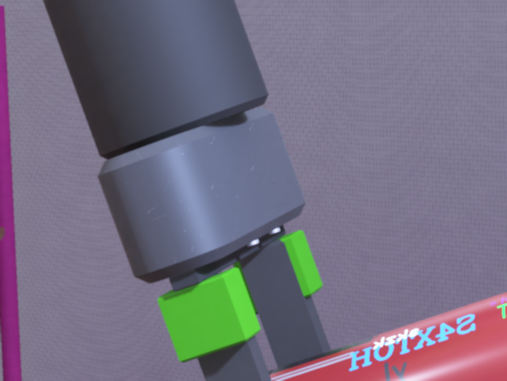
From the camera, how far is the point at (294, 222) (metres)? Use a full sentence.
In this image, the depth of the point at (294, 222) is roughly 4.91 metres.
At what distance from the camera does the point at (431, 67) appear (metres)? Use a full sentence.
The range from the camera to the point at (431, 67) is 4.60 metres.
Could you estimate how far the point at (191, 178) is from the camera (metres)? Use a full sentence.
In this image, the depth of the point at (191, 178) is roughly 0.85 metres.
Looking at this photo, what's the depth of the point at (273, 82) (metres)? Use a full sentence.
Along the camera's viewing axis, the point at (273, 82) is 4.91 metres out.
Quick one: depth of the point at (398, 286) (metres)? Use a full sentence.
The camera sees the point at (398, 286) at a depth of 4.72 metres.
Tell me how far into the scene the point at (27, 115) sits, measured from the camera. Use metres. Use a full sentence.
From the lens, the point at (27, 115) is about 5.50 metres away.
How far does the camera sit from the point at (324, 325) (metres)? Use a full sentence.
The estimated depth of the point at (324, 325) from the camera is 4.88 metres.
